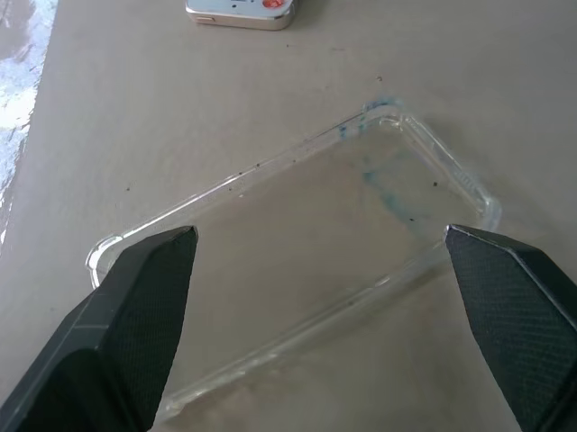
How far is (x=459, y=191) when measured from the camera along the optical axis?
0.118 m

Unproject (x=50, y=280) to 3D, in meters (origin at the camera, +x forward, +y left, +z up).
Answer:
(0.126, 0.085, -0.023)

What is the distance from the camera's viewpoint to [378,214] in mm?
121

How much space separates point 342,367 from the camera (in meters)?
0.096

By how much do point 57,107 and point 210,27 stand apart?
82 mm

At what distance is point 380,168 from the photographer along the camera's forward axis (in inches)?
5.06

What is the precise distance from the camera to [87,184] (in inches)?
5.66

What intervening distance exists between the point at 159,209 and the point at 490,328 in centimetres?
11.2

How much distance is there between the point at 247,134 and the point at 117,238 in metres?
0.063

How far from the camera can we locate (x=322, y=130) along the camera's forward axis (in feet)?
0.454

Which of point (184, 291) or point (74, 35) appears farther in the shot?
point (74, 35)

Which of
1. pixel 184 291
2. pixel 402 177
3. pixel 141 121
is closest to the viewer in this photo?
pixel 184 291

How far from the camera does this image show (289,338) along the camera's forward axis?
0.103m

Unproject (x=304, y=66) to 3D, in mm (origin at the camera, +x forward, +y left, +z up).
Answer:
(152, -7, 65)

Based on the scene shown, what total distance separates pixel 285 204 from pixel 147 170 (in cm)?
6.0

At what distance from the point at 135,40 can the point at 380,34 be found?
0.119m

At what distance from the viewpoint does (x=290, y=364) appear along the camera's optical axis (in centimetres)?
10.0

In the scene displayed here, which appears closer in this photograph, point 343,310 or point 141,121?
point 343,310

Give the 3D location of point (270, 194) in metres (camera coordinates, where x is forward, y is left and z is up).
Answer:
(0.130, 0.006, 0.008)

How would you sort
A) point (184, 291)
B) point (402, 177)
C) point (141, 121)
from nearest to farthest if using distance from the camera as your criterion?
point (184, 291)
point (402, 177)
point (141, 121)

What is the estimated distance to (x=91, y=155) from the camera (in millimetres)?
150

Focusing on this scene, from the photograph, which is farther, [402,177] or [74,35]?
[74,35]

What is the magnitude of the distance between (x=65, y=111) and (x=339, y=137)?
127mm
